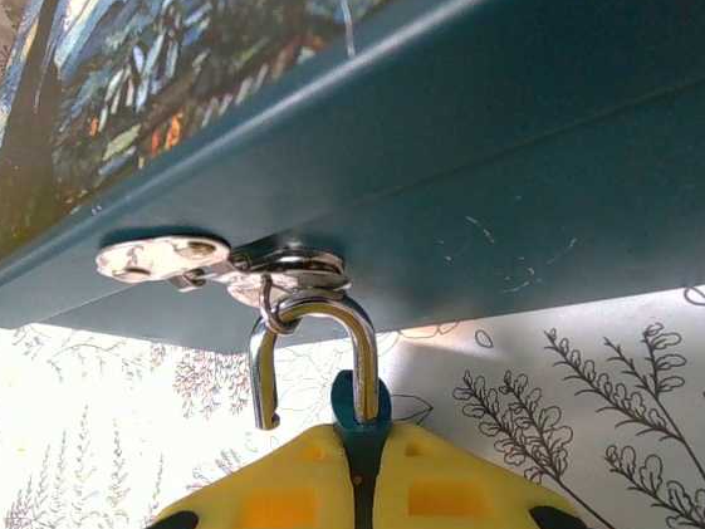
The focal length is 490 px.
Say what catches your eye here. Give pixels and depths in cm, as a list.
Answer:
- shackle (317, 308): 8.0 cm
- box (517, 116): 4.2 cm
- padlock (360, 405): 8.6 cm
- hasp (166, 260): 7.1 cm

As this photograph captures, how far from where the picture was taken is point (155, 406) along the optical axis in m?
0.18

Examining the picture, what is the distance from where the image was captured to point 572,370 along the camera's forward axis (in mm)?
87

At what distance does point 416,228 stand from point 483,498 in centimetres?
3.9

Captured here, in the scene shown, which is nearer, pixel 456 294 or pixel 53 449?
pixel 456 294

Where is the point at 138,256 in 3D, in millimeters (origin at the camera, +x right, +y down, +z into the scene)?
(-30, -1, 69)

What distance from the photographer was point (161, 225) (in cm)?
6.4

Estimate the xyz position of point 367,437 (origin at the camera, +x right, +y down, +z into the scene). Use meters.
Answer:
(0.003, 0.030, 0.084)

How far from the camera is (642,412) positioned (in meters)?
0.08

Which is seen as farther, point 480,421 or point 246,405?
point 246,405

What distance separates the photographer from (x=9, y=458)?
26.0 cm

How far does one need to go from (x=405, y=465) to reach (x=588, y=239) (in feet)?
0.14

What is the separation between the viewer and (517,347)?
9.5 centimetres

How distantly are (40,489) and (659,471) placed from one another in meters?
0.25

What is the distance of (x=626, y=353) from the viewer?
82mm

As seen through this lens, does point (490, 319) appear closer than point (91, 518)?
Yes

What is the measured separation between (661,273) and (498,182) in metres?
0.04

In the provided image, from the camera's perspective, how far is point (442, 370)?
0.342 feet
